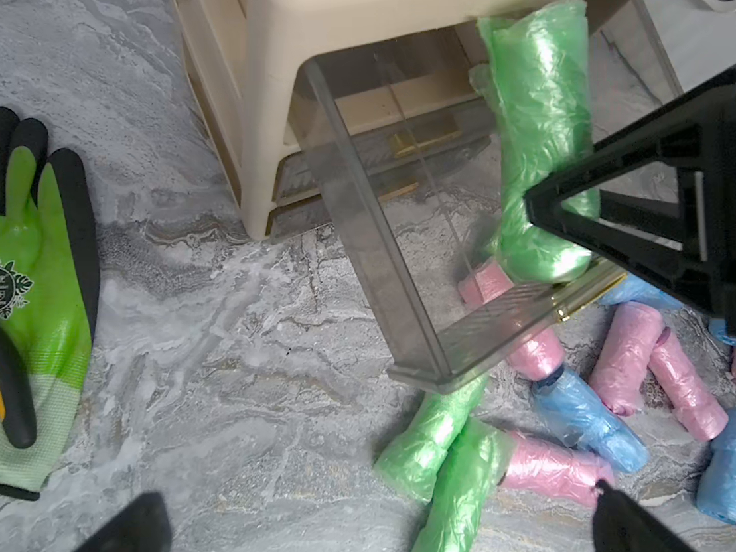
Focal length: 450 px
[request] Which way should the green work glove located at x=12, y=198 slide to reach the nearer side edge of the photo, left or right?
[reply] left
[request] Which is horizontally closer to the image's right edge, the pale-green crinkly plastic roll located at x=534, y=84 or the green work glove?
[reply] the pale-green crinkly plastic roll
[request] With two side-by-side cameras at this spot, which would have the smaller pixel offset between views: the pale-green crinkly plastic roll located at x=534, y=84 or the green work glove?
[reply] the green work glove
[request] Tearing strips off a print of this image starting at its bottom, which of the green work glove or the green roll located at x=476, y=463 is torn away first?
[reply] the green roll
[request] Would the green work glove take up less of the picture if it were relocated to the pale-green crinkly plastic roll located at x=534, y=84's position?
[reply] no
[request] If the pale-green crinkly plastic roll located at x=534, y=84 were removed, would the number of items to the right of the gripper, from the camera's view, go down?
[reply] yes
